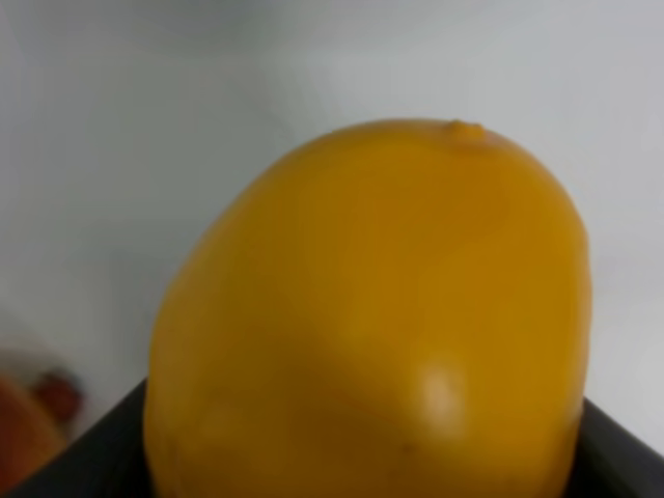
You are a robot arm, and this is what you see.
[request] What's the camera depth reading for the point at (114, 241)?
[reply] 23.1 cm
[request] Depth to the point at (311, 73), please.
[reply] 20.4 cm
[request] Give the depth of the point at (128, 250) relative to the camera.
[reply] 23.1 cm
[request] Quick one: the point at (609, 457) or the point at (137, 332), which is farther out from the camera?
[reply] the point at (137, 332)
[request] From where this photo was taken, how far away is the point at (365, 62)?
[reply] 19.7 cm
